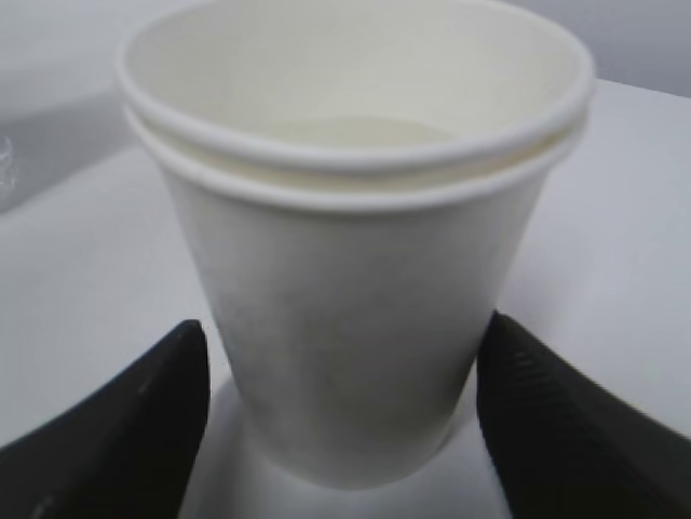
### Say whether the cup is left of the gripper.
no

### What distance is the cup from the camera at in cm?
12.5 centimeters

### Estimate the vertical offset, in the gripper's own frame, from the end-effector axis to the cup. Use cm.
up by 5.3 centimeters

